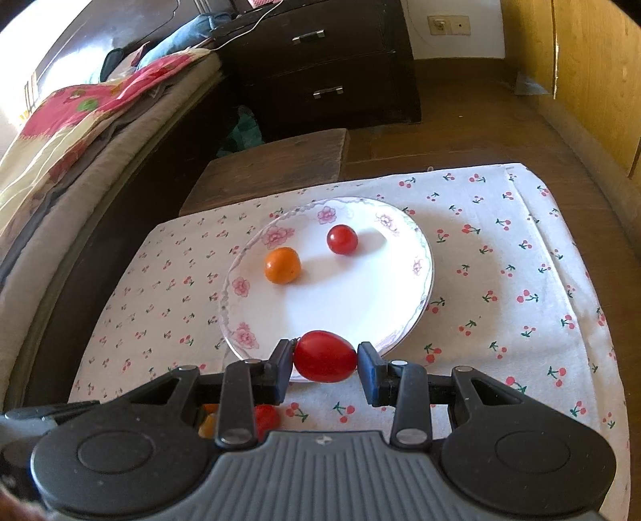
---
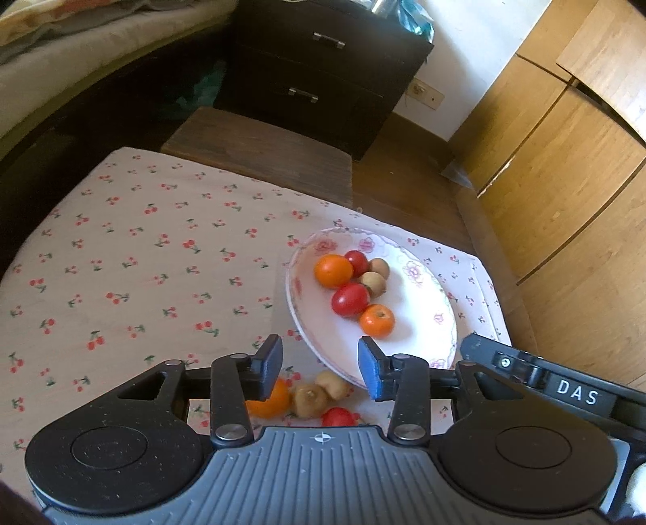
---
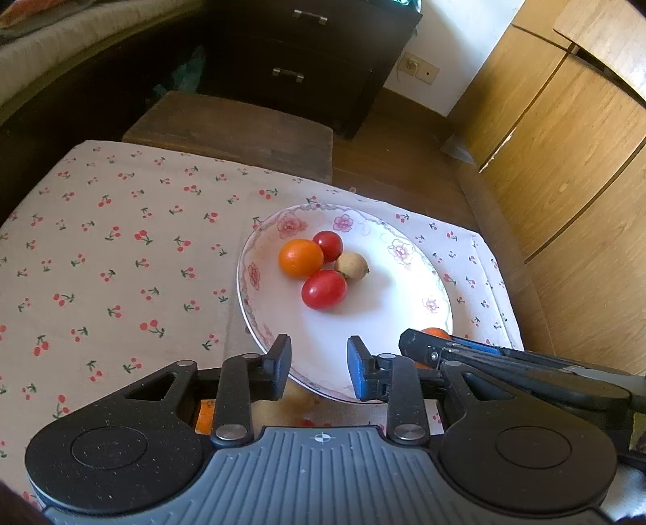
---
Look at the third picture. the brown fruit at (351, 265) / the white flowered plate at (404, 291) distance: 2.6 inches
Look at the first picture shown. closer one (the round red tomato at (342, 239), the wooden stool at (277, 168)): The round red tomato
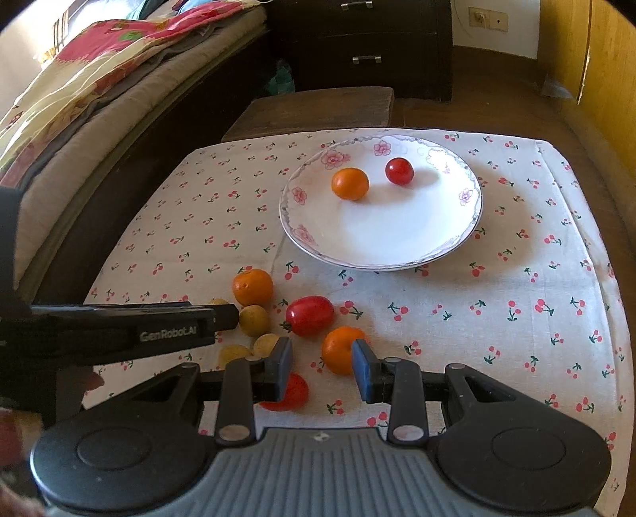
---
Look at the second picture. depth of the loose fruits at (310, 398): 8.2 inches
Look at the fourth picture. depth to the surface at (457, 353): 7.7 inches
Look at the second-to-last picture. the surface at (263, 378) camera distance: 4.0 inches
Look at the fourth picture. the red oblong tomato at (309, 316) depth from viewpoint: 8.4 inches
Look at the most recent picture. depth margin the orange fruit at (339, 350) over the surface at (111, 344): 3.9 inches
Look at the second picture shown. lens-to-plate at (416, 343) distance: 11.8 inches
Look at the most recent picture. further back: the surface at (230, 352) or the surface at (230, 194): The surface at (230, 194)
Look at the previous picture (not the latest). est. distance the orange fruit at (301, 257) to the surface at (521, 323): 29.2 inches
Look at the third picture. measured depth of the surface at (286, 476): 1.9 inches
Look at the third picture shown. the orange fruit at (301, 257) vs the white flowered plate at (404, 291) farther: The white flowered plate
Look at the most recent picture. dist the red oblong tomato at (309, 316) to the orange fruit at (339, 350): 1.4 inches
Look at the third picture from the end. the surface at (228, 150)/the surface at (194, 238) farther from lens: The surface at (228, 150)
